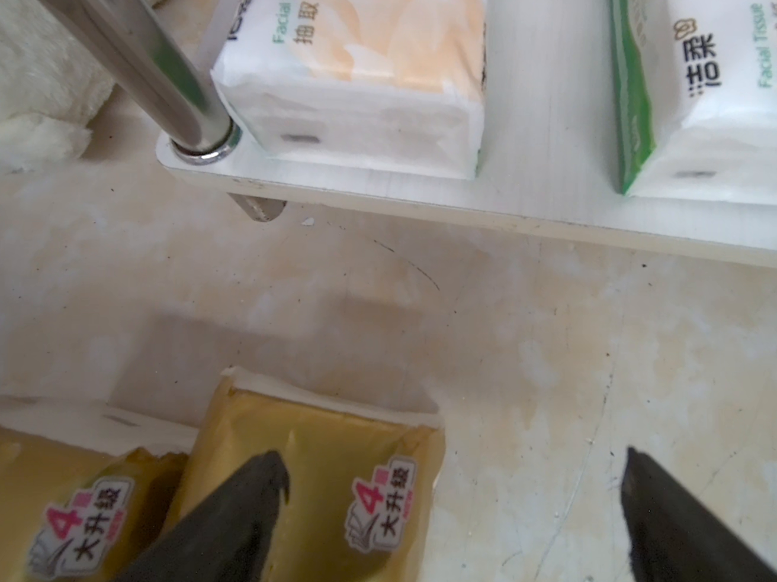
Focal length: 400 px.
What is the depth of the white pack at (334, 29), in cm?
12.9
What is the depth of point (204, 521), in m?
0.07
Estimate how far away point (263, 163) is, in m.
0.17
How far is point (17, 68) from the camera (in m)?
0.19
